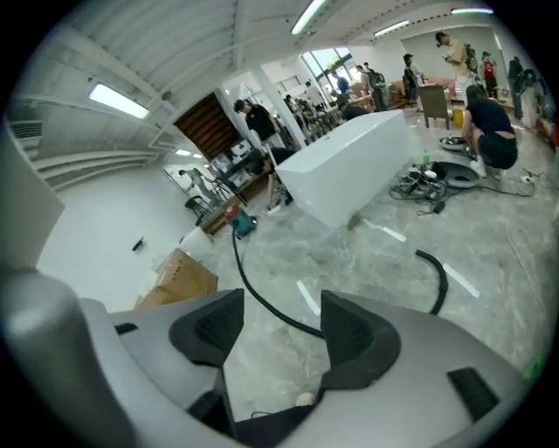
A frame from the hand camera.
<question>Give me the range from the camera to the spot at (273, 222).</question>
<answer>Its depth is about 1.76 metres.</answer>
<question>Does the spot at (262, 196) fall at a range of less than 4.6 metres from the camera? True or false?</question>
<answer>True</answer>
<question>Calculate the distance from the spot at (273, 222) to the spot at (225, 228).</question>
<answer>~1.44 metres</answer>
